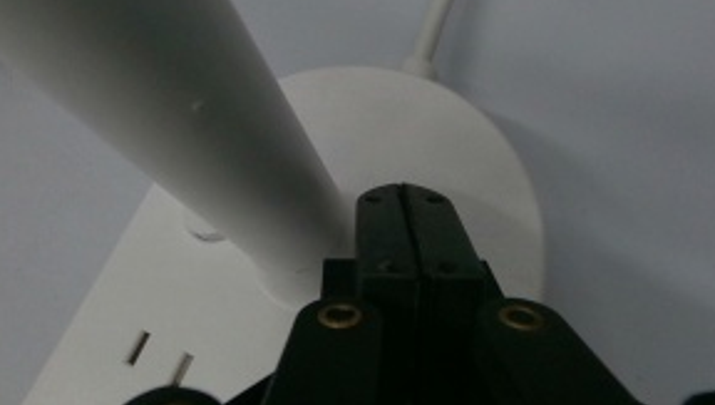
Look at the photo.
Relative to the camera, the surface at (x=634, y=257) sits at a depth of 0.14 m.
Relative to the camera, the stem at pixel (x=127, y=65) sits at a depth of 0.05 m.
Relative to the camera, the surface at (x=130, y=371) sits at a depth of 0.12 m.
Relative to the camera, the surface at (x=184, y=185) sits at a depth of 0.07 m.
Relative to the camera, the surface at (x=353, y=304) sits at a depth of 0.07 m.
